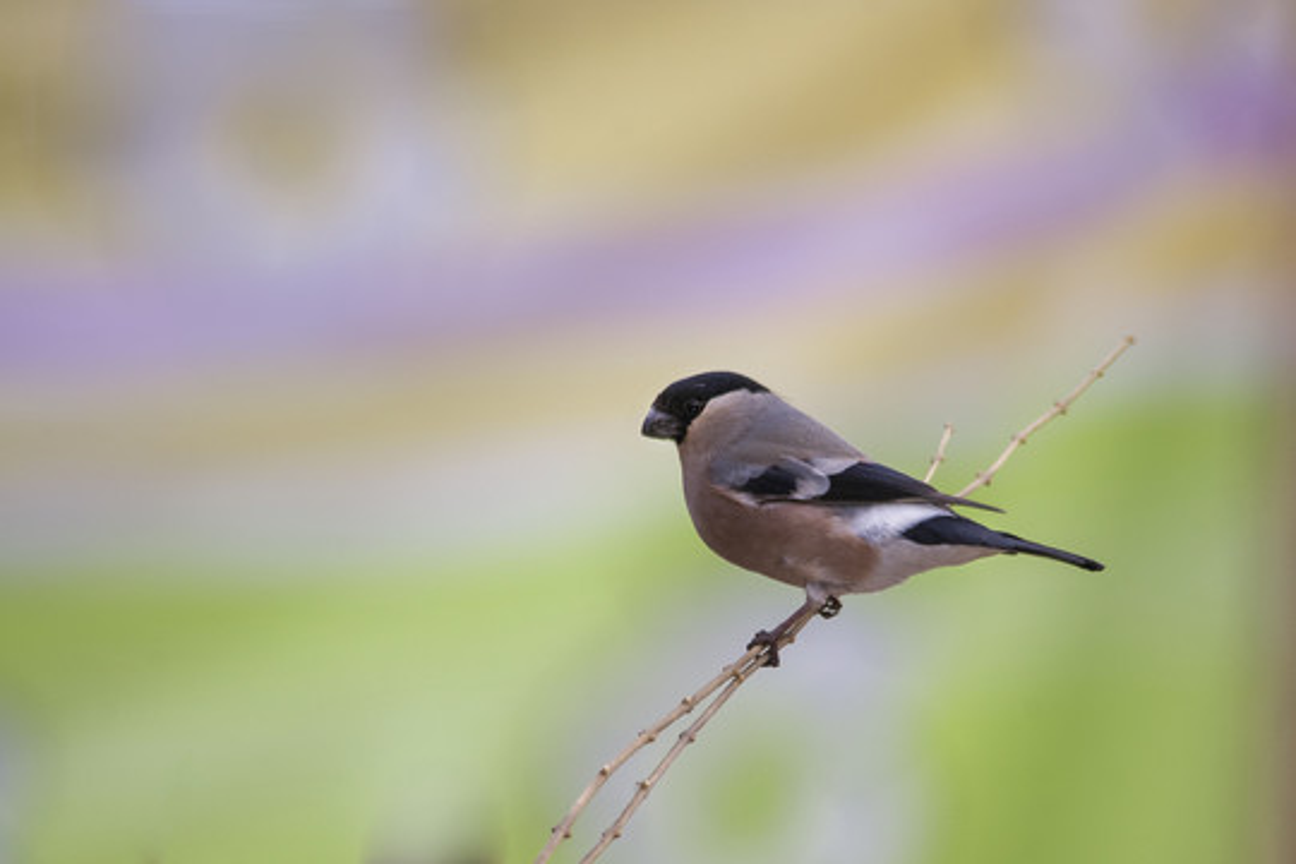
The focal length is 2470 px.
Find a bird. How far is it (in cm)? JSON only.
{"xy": [810, 498], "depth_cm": 78.2}
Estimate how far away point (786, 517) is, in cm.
77.4
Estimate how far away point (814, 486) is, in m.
0.792
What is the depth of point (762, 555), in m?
0.759
